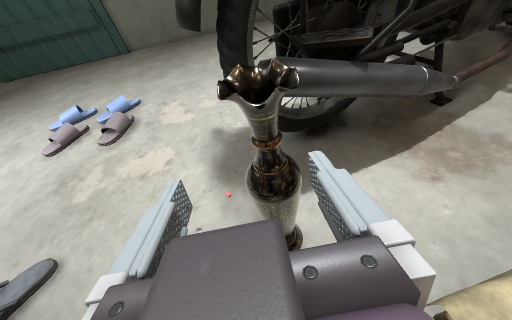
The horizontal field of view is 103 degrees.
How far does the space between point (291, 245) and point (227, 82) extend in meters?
0.362

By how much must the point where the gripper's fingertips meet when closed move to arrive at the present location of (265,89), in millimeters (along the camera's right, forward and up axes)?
(18, 81, 98)

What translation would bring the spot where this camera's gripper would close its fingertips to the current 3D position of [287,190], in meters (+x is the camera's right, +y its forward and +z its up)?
(0.050, 0.125, -0.026)

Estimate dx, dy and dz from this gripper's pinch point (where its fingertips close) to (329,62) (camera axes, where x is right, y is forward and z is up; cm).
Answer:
(14.3, 22.4, 19.7)

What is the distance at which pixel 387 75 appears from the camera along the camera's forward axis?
42.2 cm

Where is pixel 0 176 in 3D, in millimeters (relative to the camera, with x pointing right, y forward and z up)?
(-1047, 840, -68)

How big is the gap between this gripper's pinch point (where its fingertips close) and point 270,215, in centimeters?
18.4

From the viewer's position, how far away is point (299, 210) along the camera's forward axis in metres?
0.519

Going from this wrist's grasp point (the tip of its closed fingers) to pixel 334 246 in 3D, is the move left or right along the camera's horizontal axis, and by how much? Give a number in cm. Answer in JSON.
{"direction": "right", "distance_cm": 3.3}

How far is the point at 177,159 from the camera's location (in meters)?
0.733

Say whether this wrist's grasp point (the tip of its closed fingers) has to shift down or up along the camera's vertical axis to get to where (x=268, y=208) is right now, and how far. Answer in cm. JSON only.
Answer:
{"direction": "down", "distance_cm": 5.6}

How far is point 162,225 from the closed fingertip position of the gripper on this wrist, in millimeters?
67

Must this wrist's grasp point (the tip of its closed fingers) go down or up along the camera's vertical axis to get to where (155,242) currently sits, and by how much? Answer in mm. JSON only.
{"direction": "down", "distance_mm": 25}

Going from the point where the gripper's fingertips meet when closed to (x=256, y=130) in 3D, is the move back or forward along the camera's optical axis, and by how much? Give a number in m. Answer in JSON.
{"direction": "forward", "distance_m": 0.077}

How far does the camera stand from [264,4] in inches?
71.76

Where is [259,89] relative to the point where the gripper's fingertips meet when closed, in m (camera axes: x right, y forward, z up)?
(0.011, 0.082, 0.098)

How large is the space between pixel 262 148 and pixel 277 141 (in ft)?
0.066

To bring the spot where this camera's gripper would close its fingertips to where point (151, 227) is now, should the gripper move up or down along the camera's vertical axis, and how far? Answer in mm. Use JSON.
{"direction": "down", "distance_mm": 20}

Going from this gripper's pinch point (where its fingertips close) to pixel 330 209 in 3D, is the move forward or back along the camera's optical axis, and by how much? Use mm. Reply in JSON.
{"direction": "back", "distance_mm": 37}
